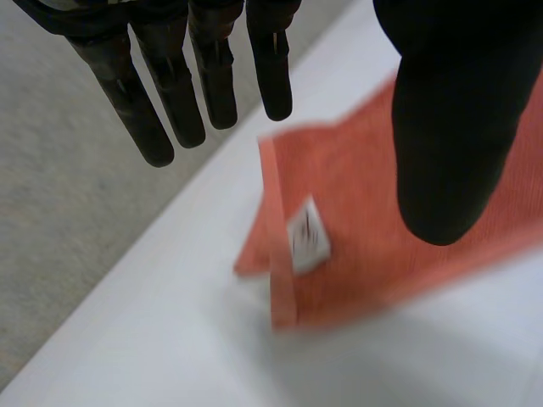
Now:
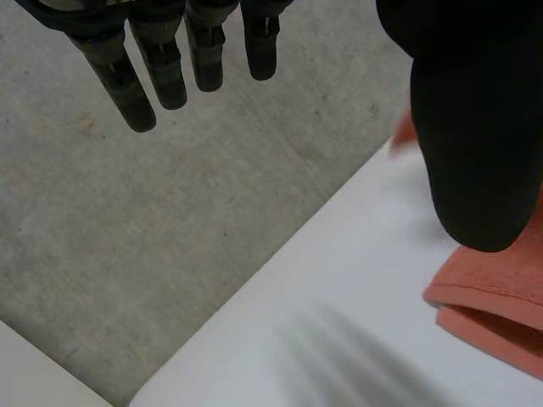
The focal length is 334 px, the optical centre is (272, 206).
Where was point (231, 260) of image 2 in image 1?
[113, 218]
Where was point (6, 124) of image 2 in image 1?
out of view
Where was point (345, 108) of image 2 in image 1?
[236, 38]
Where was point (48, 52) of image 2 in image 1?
out of view
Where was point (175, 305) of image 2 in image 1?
[42, 280]
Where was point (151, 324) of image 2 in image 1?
[8, 308]
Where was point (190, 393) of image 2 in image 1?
[65, 380]
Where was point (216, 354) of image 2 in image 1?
[99, 327]
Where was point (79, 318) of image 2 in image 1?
out of view
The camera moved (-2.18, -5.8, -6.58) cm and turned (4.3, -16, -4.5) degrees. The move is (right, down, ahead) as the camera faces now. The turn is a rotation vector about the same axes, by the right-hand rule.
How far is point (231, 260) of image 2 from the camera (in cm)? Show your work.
Match in image 1: (113, 218)
Lens distortion: small
Corrected for the turn = (113, 218) rotated by (-4.3, 16, 4.5) degrees = (215, 233)
Shift in y = 233 - 260 = -27 px
Pixels from centre = 233 - 206 = 27 px
Depth = (focal length * move down - pixels from centre * move ahead) / shift = (334 * (-5.8) - 27 * (-6.58)) / (-27) = (-1937.2 - (-177.66)) / (-27) = -1759.54 / (-27) = 65.2 cm
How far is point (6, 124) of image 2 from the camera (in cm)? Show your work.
Match in image 1: out of view, so can't triangulate
Depth ≈ 53.0 cm
